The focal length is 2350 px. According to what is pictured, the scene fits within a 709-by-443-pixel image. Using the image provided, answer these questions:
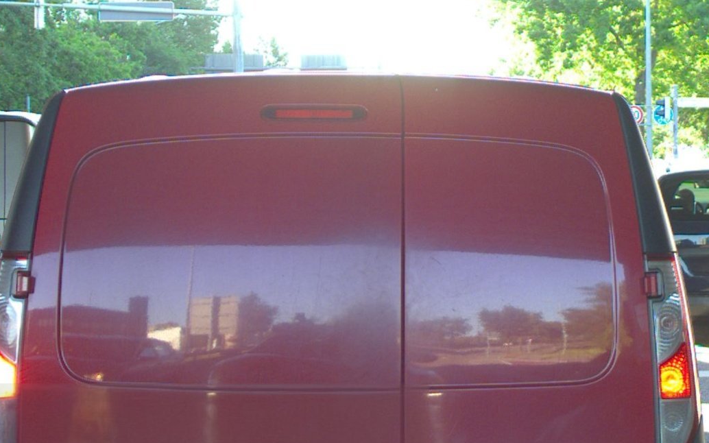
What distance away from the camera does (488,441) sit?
16.7 feet

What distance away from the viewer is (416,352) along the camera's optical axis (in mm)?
5068

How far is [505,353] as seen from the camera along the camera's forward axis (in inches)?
199

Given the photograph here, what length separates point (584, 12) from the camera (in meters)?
77.4

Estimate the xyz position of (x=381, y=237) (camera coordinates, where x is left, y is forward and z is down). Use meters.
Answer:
(-0.06, 5.08, 0.03)

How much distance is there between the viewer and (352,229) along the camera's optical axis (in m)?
5.10

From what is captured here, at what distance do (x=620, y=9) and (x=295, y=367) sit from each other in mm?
69335

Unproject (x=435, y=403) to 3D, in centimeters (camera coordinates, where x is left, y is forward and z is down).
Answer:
(-17, 502, 39)

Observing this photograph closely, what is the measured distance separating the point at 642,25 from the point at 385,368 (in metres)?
70.2

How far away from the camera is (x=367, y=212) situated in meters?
5.10

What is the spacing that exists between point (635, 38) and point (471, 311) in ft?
231

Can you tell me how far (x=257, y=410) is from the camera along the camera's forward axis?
5.08 m

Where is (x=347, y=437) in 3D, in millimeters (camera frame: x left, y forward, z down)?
(13, 5052, 462)

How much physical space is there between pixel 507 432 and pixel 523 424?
4 cm

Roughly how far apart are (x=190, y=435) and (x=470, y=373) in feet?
2.03

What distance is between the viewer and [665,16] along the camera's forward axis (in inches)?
2877

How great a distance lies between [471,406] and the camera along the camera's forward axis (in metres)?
5.09

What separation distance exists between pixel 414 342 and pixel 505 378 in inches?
8.6
